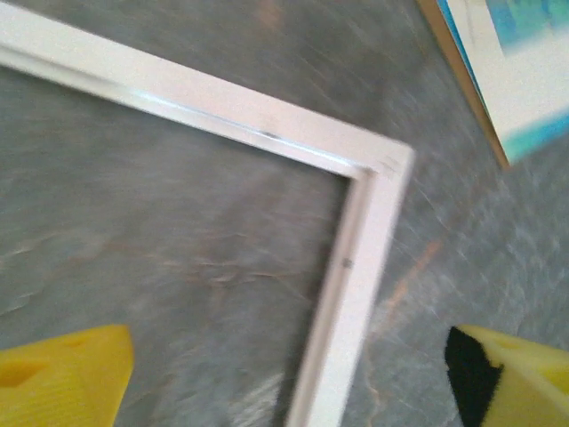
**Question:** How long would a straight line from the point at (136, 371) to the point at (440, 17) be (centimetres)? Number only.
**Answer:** 27.1

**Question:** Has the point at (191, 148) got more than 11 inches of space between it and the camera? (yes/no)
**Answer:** No

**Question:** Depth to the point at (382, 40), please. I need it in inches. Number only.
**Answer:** 8.2

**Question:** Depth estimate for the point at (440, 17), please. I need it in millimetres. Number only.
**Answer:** 213

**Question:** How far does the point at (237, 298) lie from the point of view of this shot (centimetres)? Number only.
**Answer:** 19.4

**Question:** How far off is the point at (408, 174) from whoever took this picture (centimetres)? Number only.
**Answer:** 21.3

